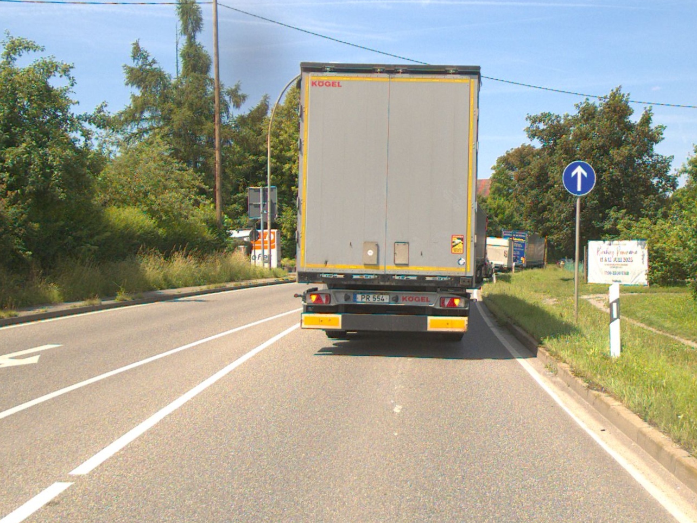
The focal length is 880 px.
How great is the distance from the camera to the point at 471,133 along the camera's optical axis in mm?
12199

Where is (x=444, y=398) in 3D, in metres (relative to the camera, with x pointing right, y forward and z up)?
(1.00, 9.14, -1.37)

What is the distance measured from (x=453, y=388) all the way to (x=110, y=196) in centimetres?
2350

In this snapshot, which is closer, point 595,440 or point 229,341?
point 595,440

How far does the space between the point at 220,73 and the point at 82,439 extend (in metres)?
33.9

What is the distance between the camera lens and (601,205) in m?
40.6

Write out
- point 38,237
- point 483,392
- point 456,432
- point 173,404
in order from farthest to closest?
1. point 38,237
2. point 483,392
3. point 173,404
4. point 456,432

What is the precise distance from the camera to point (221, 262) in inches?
1418

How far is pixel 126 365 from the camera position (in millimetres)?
11432

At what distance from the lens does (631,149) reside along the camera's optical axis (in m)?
39.4

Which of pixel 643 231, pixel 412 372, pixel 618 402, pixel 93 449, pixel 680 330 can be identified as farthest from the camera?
pixel 643 231

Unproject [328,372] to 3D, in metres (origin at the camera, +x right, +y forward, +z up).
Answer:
(-0.25, 10.92, -1.30)

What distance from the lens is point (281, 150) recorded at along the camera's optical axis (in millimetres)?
67161

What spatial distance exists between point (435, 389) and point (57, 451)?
432 centimetres

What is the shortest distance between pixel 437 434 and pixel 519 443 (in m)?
0.72

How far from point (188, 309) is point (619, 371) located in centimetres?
1343

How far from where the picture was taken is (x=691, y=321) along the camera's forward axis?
66.6 feet

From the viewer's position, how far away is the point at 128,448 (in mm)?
6889

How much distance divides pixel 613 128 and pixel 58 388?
3451cm

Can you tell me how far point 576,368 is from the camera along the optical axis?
33.1ft

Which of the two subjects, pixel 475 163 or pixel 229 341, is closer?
pixel 475 163

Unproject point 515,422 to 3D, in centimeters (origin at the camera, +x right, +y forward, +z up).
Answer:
(150, 775, -137)

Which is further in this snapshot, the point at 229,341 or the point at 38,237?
the point at 38,237
